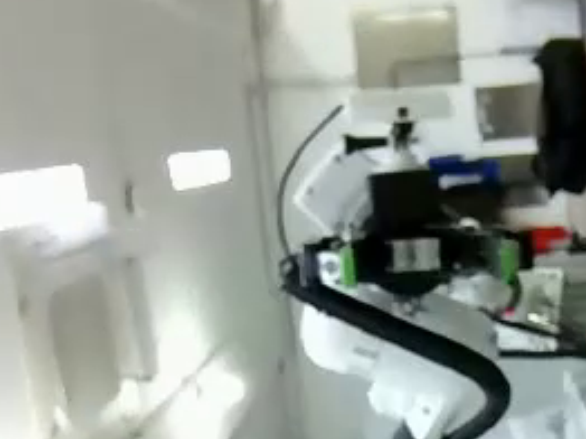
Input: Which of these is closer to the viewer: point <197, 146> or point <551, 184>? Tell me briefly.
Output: Point <551, 184> is nearer.
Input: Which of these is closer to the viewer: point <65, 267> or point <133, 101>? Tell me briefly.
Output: Point <65, 267> is nearer.
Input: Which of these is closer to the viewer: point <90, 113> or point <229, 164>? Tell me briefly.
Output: Point <90, 113> is nearer.
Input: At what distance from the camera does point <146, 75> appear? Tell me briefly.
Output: I'd say 3.74 m.
